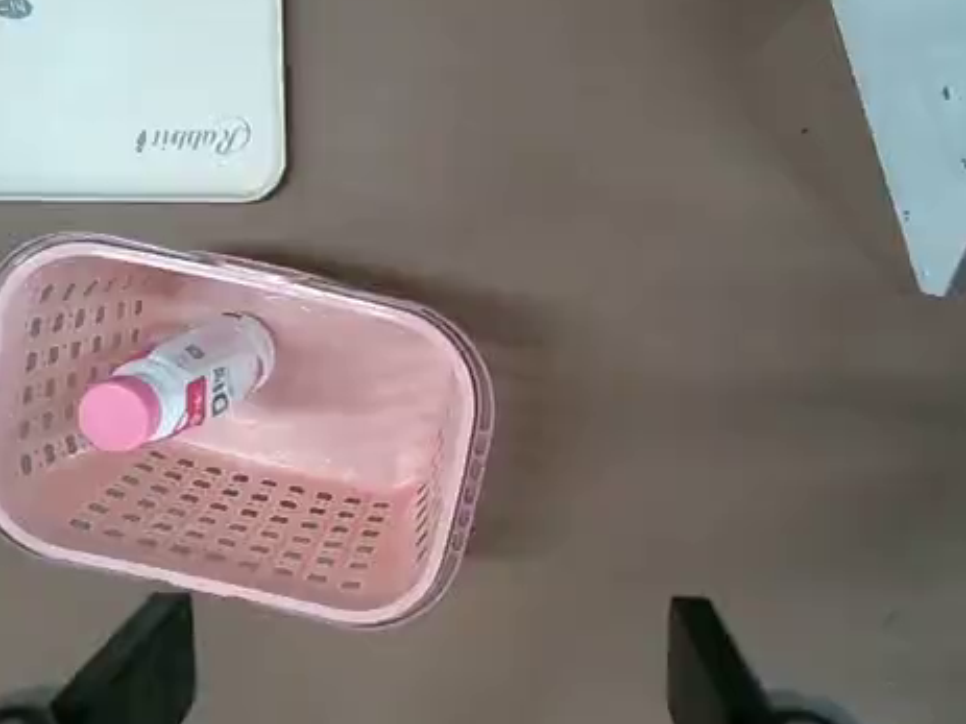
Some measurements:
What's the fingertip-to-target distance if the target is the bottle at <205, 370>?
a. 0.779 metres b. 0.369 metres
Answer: b
